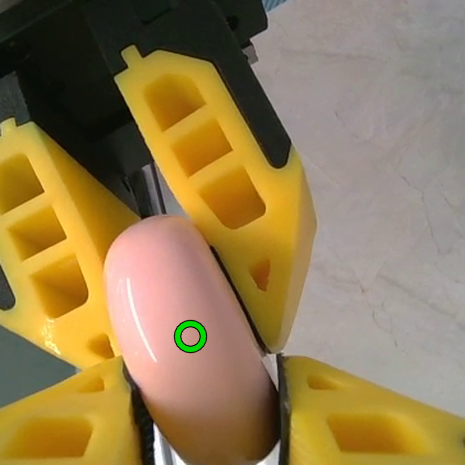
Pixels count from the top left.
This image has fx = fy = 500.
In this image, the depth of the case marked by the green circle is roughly 7.6 cm.
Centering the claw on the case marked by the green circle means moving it 0.3 cm to the left and 2.0 cm up.
